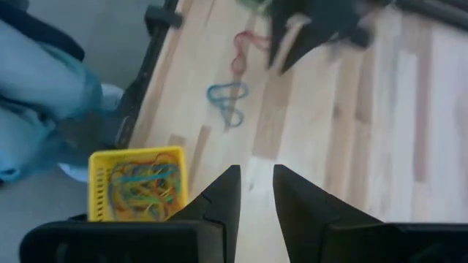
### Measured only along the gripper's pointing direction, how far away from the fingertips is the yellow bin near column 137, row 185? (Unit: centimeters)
Approximately 19 cm

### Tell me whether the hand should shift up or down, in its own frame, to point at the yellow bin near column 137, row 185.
Down

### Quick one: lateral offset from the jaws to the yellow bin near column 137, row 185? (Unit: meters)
Left by 0.15 m

